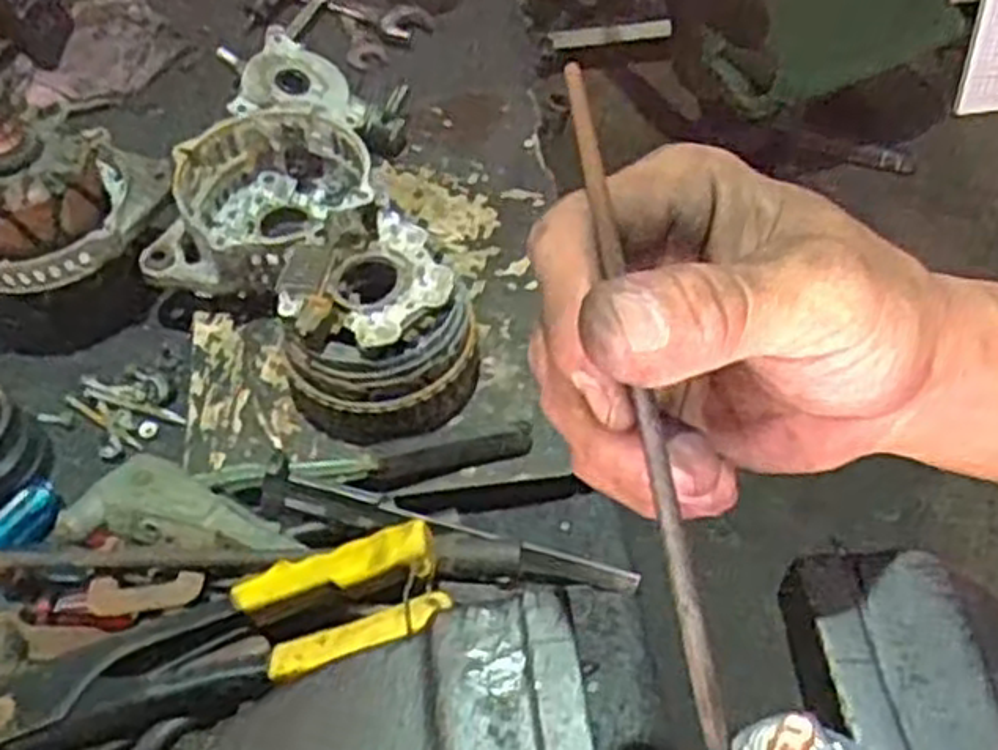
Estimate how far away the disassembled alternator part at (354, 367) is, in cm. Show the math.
Opposite edges: (383, 205), (383, 442)
True size ≈ 14.9 cm
Size in pixels = 442 − 205 = 237 px
Focal length ≈ 1030 px
Distance from the camera = focal length × true size ÷ size in pixels = 1030 × 14.9 ÷ 237 = 64.8 cm
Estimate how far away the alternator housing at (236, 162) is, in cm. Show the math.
Opposite edges: (338, 67), (158, 286)
True size ≈ 20.6 cm
Size in pixels = √((338 − 158)² + (286 − 67)²) = 283 px
Distance from the camera = focal length × true size ÷ size in pixels = 1030 × 20.6 ÷ 283 = 75.0 cm
